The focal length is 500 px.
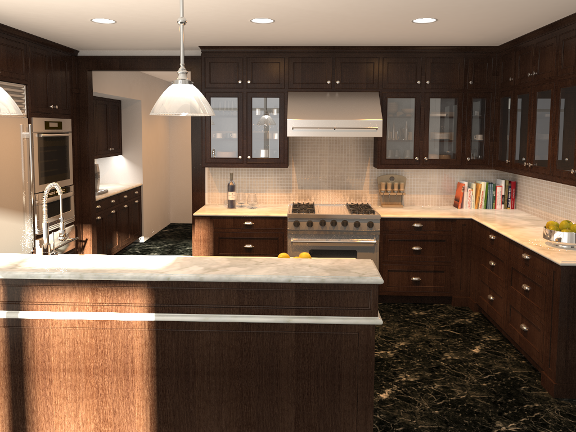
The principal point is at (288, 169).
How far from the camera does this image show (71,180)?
17.4ft

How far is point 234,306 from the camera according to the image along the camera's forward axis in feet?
7.32

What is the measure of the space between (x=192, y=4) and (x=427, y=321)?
3367 millimetres

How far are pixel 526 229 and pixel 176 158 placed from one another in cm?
639

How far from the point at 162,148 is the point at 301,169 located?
12.9 feet

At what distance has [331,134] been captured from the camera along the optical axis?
486 centimetres

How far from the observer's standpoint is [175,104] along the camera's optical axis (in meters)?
2.31

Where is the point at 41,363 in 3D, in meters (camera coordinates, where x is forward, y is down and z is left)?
(2.29, 0.89, 1.14)

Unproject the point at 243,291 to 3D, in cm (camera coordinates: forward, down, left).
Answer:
(223, 55, 20)

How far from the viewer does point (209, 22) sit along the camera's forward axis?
399 cm

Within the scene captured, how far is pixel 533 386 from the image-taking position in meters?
3.39

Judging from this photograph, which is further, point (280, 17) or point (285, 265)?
point (280, 17)

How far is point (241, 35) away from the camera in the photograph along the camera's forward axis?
14.9 feet

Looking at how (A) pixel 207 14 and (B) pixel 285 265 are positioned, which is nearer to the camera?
(B) pixel 285 265

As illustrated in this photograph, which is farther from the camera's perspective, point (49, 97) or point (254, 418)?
point (49, 97)

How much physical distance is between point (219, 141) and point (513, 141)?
9.47ft

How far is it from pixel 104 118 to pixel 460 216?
191 inches

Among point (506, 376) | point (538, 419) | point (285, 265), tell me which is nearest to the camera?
point (285, 265)

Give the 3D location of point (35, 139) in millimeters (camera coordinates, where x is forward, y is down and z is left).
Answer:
(4599, -276, 2341)

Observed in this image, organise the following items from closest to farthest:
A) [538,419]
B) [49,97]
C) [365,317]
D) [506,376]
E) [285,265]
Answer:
[365,317], [285,265], [538,419], [506,376], [49,97]

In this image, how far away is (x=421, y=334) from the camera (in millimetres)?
4232

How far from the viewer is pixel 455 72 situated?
16.6 feet

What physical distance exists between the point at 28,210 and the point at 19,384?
100 inches
